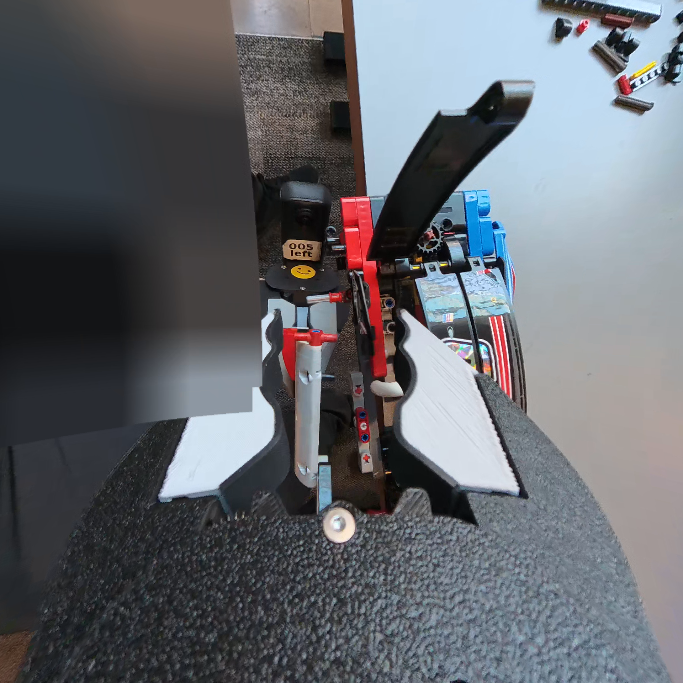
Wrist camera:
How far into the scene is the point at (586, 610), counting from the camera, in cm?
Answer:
4.5
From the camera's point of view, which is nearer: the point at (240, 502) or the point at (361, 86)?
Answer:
point at (240, 502)
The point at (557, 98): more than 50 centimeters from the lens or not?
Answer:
No
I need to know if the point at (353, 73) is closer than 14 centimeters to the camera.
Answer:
No
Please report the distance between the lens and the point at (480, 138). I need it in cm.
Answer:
7.9
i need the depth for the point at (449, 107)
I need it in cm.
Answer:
21.4
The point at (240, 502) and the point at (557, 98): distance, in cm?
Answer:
34.2
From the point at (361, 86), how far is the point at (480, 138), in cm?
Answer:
17.8
